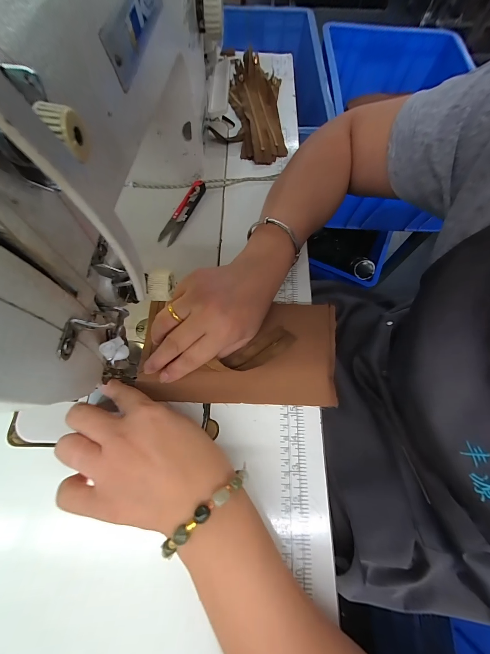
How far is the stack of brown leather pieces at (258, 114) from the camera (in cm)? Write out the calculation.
Edge pixels: (250, 49), (261, 164)
Physical size: about 18.3 cm
Apparent size = sqrt((261 - 250)^2 + (164 - 49)^2) = 116 px
Focal length: about 250 px
Depth = focal length * physical size / apparent size = 250 * 18.3 / 116 = 39.4 cm
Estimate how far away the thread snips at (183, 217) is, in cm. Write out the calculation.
Edge pixels: (200, 180), (160, 242)
Physical size: about 9.7 cm
Apparent size = sqrt((200 - 160)^2 + (242 - 180)^2) = 74 px
Depth = focal length * physical size / apparent size = 250 * 9.7 / 74 = 32.8 cm
